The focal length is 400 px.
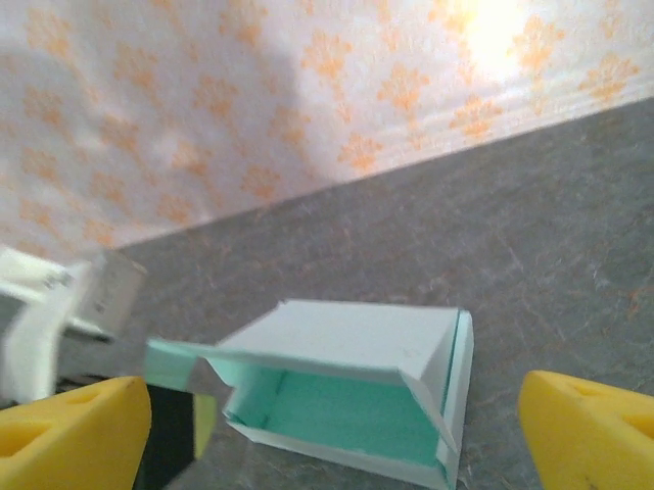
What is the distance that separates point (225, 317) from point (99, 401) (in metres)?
0.348

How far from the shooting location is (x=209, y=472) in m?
0.292

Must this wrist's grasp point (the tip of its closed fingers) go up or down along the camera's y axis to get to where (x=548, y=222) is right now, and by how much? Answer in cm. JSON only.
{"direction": "up", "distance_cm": 5.3}

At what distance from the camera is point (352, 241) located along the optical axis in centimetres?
43.8

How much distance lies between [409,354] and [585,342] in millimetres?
133

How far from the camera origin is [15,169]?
22.05 inches

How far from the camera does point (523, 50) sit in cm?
42.5

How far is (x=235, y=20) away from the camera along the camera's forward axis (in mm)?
423

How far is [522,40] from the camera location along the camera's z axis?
418 mm

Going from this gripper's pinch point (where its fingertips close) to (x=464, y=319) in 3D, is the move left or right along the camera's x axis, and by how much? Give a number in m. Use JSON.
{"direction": "right", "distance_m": 0.089}

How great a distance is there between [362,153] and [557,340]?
32.0cm

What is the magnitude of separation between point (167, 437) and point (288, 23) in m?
0.400

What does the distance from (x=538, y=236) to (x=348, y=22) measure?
0.287 metres

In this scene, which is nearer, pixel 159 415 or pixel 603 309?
pixel 159 415

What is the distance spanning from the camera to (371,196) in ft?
1.607

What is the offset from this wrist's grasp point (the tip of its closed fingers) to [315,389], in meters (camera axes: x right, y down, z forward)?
(-0.013, 0.079, 0.214)

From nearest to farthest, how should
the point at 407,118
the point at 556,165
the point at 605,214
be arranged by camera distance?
the point at 605,214 → the point at 556,165 → the point at 407,118

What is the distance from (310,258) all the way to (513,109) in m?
0.294

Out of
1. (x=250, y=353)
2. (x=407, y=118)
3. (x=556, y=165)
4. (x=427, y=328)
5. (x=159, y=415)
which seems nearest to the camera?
(x=159, y=415)

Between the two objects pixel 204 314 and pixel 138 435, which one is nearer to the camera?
pixel 138 435

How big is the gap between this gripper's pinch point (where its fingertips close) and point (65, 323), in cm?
14.3

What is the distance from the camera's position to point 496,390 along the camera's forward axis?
26.4 centimetres

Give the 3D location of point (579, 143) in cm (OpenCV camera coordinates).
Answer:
(26.8, -10.6, 42.7)

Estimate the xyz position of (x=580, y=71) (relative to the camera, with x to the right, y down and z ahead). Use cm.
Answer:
(27.4, -18.7, 43.4)

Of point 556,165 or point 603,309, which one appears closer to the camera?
point 603,309

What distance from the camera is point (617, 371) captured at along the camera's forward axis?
24.7 centimetres

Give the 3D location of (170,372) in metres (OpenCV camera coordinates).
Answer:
(-0.094, 0.076, 0.233)
